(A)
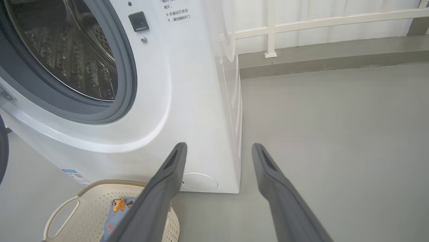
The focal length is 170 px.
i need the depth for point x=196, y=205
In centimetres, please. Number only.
44.6

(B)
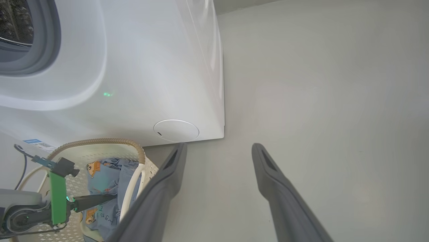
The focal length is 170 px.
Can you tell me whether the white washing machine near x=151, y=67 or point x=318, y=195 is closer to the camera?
white washing machine near x=151, y=67

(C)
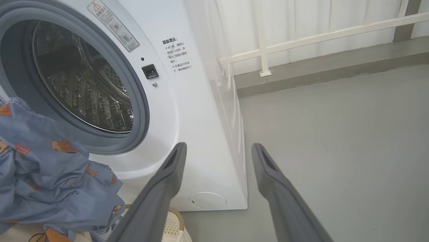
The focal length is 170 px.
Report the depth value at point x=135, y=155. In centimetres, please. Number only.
39.6

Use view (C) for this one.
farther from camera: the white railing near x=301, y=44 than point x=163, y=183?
Yes.

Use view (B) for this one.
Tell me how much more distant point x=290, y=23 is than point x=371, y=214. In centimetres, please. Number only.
34.4

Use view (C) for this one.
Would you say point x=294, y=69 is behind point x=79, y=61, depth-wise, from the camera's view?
Yes.

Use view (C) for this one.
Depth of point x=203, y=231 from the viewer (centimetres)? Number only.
45.3

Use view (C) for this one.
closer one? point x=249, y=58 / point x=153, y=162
point x=153, y=162

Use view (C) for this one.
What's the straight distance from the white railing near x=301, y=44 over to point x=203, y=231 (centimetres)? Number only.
95.0

